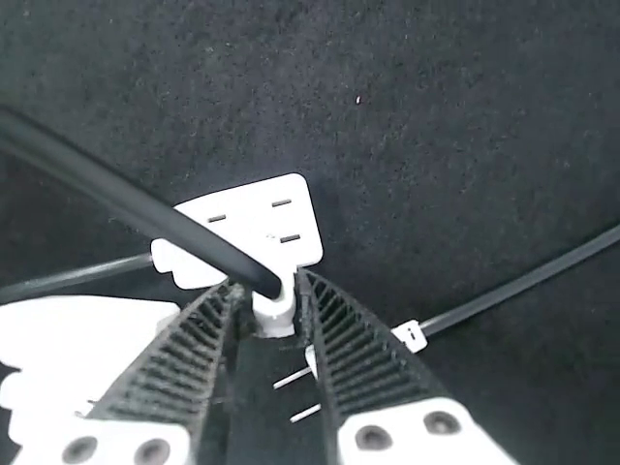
The range from the camera to the white rectangular outlet socket block at 254,232 is 13.6 centimetres.
distance from the white rectangular outlet socket block at 254,232 to the spot at pixel 495,232 is roughly 8.6 centimetres
The camera depth at the spot at pixel 371,209 is 16.0 centimetres.
As for the spot at pixel 349,379 and the spot at pixel 495,232, the farther away is the spot at pixel 495,232.
As far as I can tell, the spot at pixel 157,115 is 16.6 centimetres from the camera.
